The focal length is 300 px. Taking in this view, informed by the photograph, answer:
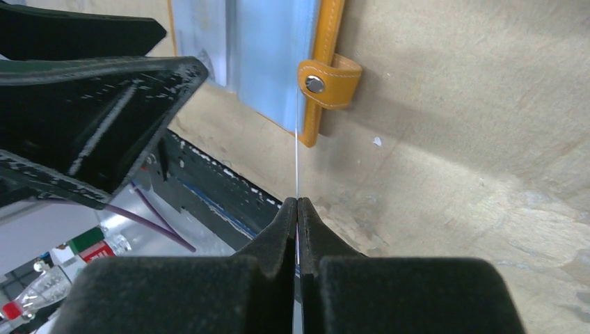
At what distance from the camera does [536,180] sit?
0.139m

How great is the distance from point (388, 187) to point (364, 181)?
17 mm

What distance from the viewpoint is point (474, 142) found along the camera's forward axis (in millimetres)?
149

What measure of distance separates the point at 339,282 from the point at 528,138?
0.143m

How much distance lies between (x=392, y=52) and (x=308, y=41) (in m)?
0.044

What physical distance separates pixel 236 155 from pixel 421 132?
0.174 m

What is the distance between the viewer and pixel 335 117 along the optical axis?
19.5 cm

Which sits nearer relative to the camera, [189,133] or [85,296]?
[85,296]

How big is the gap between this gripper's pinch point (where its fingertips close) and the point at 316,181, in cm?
8.4

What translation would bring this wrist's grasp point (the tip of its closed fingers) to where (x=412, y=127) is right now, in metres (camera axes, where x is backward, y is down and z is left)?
(-0.016, -0.040, -0.063)

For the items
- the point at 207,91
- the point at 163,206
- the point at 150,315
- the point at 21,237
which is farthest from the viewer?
the point at 21,237

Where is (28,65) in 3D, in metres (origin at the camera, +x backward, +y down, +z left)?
(-0.113, -0.040, 0.103)

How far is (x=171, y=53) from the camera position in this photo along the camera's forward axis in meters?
0.273

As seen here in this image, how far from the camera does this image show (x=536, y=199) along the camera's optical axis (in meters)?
0.143

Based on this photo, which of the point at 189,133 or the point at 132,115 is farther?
the point at 189,133

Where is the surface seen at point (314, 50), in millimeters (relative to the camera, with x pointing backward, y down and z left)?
(-163, -66, -7)

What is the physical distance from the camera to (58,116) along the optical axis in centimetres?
12.6

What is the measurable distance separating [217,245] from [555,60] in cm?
36.5

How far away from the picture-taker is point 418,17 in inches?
5.48

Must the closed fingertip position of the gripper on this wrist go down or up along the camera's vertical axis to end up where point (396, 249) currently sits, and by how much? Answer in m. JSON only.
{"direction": "down", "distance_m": 0.039}

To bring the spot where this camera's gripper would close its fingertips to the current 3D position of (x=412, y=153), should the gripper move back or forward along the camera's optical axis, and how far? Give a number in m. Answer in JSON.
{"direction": "forward", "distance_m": 0.023}

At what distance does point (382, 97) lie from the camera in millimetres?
168

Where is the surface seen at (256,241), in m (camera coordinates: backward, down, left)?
(-0.091, 0.021, 0.013)

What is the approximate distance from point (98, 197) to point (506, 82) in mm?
192

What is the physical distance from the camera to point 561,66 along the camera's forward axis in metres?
0.116

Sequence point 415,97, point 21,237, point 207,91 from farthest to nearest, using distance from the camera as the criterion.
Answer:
point 21,237, point 207,91, point 415,97
